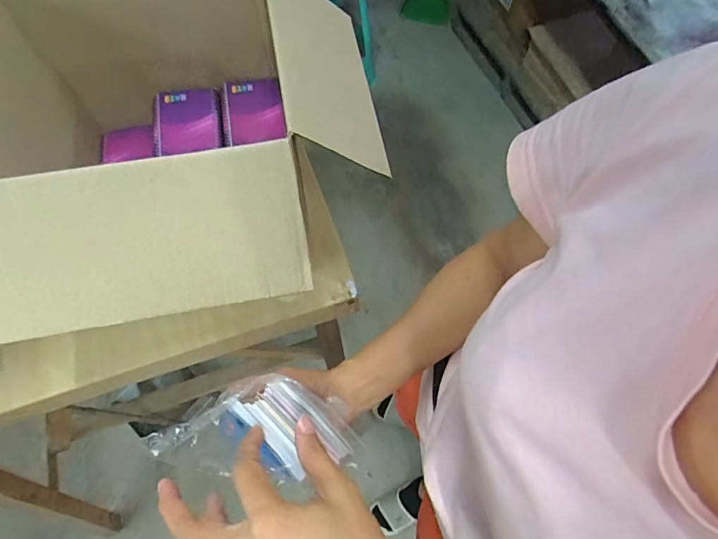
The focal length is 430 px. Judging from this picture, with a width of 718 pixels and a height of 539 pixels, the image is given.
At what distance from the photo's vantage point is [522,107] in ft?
6.869

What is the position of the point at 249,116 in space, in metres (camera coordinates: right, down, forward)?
(-0.163, -0.227, 0.641)

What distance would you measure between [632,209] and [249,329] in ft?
1.713

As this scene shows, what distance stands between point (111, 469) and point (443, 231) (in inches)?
63.78

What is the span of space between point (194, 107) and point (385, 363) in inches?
18.57

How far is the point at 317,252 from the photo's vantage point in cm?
66.3

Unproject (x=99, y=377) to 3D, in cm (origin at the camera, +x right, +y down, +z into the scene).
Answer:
(-35.7, 14.9, 59.5)

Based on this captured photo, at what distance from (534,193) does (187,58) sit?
55.5cm

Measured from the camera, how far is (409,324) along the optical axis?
0.440m

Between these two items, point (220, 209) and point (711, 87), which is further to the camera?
point (220, 209)

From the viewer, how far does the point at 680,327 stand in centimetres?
18.6

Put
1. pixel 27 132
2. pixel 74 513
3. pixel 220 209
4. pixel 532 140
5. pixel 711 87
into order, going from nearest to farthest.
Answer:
pixel 711 87 → pixel 532 140 → pixel 220 209 → pixel 27 132 → pixel 74 513

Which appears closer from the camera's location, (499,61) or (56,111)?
(56,111)

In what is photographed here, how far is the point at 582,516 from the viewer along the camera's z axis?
20.6 centimetres

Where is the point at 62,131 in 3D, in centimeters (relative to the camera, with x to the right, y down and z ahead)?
(-43.1, -20.1, 62.9)

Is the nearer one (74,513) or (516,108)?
(74,513)

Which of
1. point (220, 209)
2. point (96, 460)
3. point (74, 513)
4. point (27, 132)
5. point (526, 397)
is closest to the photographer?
point (526, 397)

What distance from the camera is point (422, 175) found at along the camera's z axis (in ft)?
6.623

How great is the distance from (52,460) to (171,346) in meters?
0.948

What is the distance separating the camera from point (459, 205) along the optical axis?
2.085 m

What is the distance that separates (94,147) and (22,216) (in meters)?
0.358

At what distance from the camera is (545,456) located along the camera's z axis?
22.2 cm

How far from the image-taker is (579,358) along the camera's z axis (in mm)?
216
